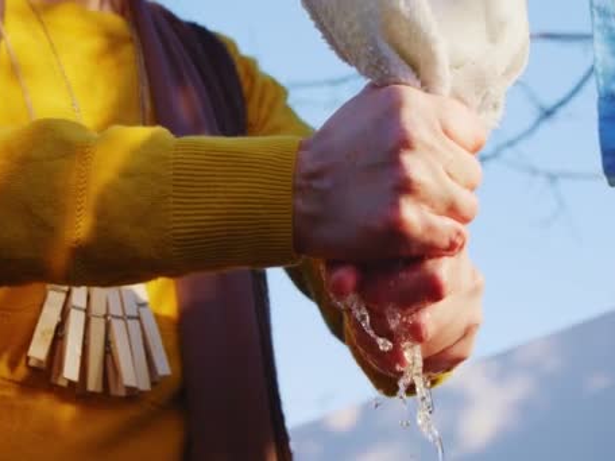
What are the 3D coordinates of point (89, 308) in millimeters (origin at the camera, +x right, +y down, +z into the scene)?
(-208, 74, 1044)

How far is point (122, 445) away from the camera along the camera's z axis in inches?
38.6

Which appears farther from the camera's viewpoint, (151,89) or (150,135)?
(151,89)

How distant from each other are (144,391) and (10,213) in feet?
1.09

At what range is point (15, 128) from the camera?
0.77 m

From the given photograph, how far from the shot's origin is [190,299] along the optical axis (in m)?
1.09

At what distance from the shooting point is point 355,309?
79 cm

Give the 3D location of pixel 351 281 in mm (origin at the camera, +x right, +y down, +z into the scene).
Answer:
(29, 34, 730)

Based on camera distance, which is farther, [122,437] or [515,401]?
[515,401]

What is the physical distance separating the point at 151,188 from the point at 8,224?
0.10 meters

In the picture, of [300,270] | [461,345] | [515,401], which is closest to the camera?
[461,345]

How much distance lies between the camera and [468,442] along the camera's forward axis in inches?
144

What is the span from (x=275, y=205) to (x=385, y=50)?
130 mm

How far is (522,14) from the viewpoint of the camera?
0.81 meters

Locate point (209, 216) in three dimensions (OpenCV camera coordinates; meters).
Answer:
(-0.07, -0.01, 0.74)

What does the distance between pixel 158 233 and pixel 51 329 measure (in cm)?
32

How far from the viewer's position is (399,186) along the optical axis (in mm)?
685

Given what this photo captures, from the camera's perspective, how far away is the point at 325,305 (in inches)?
43.9

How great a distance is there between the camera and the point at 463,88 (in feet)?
2.55

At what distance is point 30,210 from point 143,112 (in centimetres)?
44

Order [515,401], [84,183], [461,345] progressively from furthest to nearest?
[515,401] > [461,345] > [84,183]

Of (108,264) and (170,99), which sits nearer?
(108,264)

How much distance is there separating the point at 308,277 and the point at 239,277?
72 mm
